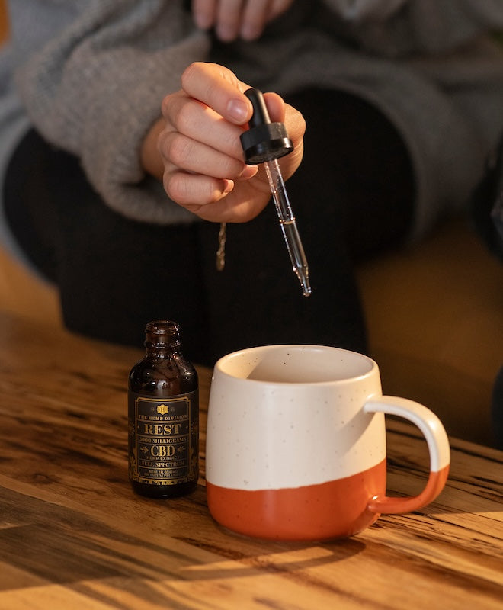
the black dropper cap located at [264, 133] z distance from camera: 62.1 centimetres
the ceramic mug depth from viewpoint: 60.1 centimetres
est. distance the ceramic mug located at [306, 443] to the dropper pipette located at [268, 154]: 14.5 centimetres
the dropper pipette camera range: 62.4 centimetres
sensor-to-surface at [296, 519] distance: 61.0 centimetres
distance camera to the mug rim: 66.2 centimetres
depth reading for the tincture bottle located at [163, 416]: 65.8 centimetres
the surface at [40, 454] depth (from camera): 72.6 centimetres
